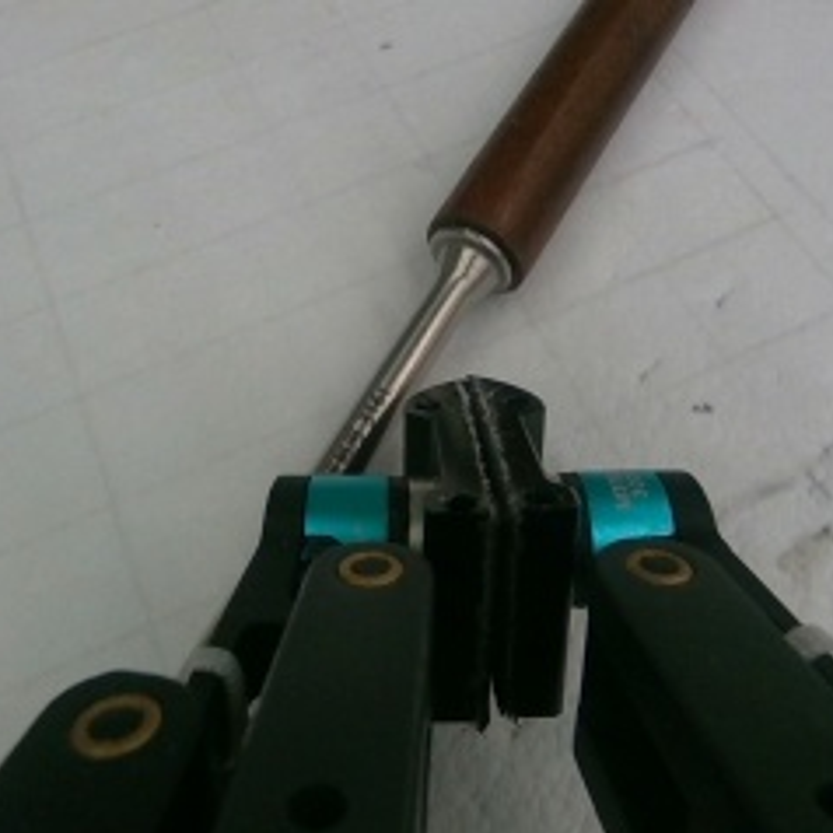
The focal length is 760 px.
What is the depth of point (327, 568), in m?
0.069
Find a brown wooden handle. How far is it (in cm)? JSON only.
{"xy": [516, 194], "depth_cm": 10.8}
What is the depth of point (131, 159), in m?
0.141
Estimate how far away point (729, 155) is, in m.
0.134
